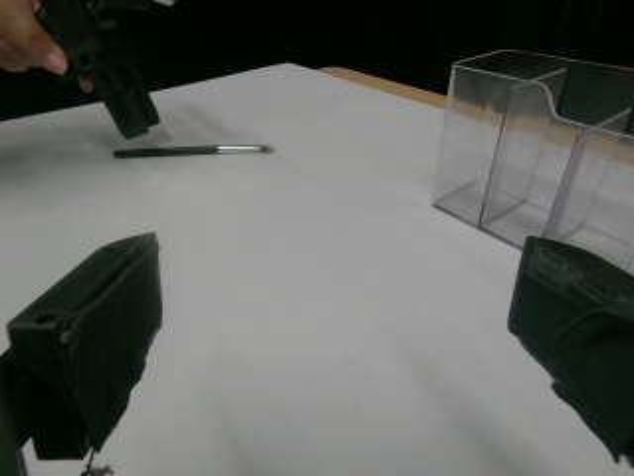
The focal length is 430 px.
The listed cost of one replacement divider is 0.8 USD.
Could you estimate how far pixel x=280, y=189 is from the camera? 35.2cm
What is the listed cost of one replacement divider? The listed cost of one replacement divider is 0.8 USD.
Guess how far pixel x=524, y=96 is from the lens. 24.1cm
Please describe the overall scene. A white tabletop is seen between two dark gripper jaws, with a thin brush-like item lying on it and a transparent divided container at the right. At the upper left, a hand is beside a black device above the table. The background is dark.
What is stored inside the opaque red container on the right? The container is clear, not red, and appears empty.
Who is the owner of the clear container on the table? The photo does not indicate who owns the container.
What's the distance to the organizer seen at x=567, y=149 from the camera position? 23.4cm
